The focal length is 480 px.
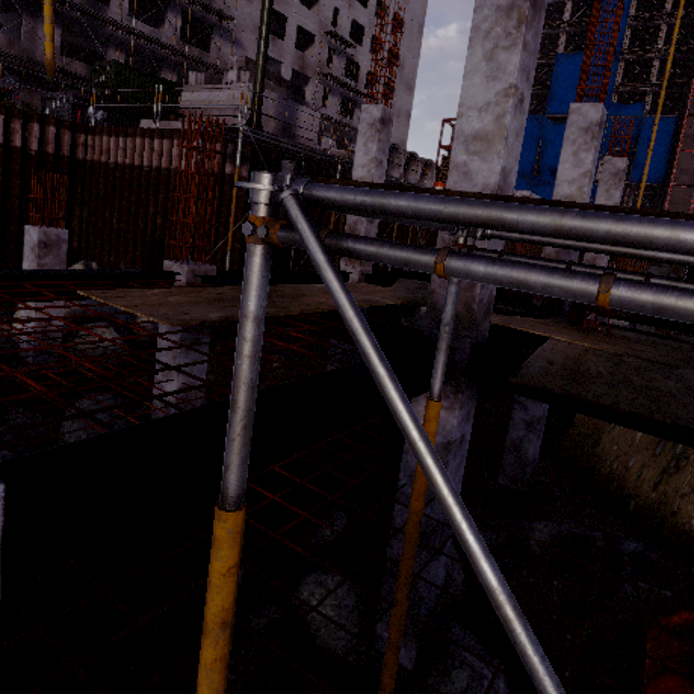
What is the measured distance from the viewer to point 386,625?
6.60m

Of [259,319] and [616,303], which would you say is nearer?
[616,303]

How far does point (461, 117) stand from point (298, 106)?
1636cm

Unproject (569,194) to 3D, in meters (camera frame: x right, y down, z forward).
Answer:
(4.40, -3.03, 8.95)

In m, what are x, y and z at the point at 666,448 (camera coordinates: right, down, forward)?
(7.11, 2.23, 10.47)

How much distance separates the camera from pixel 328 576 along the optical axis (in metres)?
7.23

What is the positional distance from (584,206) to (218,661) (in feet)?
5.84

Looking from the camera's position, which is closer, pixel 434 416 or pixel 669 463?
pixel 434 416

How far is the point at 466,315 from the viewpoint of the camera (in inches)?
211

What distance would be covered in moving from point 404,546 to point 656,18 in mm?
79350

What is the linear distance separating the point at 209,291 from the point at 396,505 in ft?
12.2

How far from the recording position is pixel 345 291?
120 cm

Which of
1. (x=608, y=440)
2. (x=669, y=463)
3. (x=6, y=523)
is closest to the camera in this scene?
(x=6, y=523)

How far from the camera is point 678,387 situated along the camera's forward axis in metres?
4.86

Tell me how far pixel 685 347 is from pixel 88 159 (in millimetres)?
19578

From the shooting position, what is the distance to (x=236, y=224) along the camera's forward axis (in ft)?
47.1

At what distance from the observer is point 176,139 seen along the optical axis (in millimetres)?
15075

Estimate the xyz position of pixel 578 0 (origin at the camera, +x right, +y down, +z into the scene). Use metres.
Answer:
(30.83, -46.20, 57.60)

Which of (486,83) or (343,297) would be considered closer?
(343,297)

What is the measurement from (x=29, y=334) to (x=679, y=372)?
6857 millimetres

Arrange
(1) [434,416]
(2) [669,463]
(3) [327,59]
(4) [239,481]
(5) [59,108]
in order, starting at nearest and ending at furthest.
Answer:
(4) [239,481] → (1) [434,416] → (2) [669,463] → (5) [59,108] → (3) [327,59]

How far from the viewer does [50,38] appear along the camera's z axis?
26820mm

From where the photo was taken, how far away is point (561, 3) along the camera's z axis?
59.1 m
